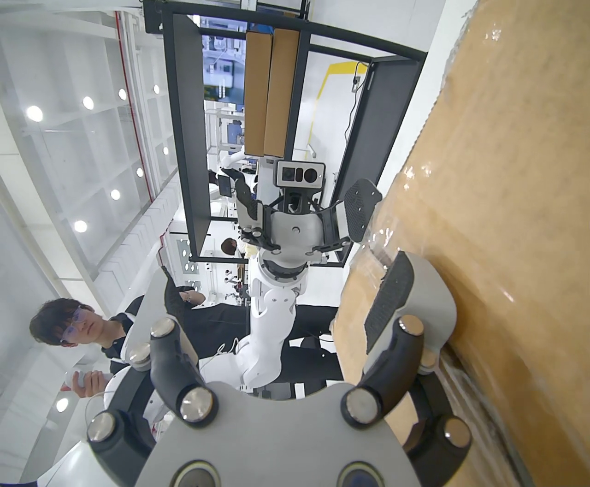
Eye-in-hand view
Estimate the camera's range to the spot at (128, 53). No need to be exact. 364 cm
Which is nearer to us in this shot, the spot at (495, 115) or the spot at (107, 118)? the spot at (495, 115)
What depth does the camera see the spot at (275, 255) at? No need to be exact. 25 cm
Can you tell how far the spot at (410, 347) is from the camera? No need to be exact. 7 cm
